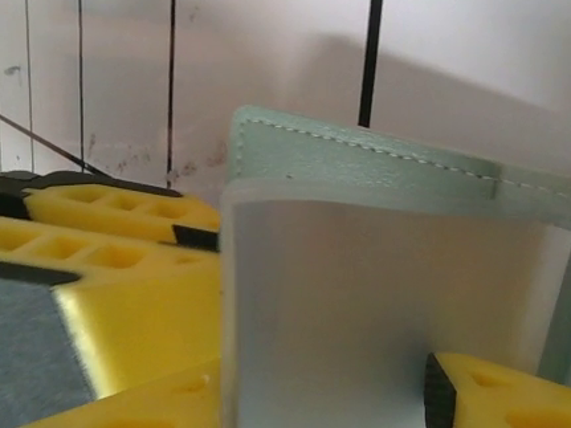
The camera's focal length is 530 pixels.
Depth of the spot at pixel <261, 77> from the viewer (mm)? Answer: 153 mm
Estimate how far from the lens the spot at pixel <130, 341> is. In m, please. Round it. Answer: 0.10 m
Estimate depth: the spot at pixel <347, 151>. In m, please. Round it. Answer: 0.11 m
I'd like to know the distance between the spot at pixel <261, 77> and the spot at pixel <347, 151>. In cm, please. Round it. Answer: 6 cm
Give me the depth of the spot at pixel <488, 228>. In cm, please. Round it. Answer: 9 cm
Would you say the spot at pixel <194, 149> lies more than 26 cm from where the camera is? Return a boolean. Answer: false
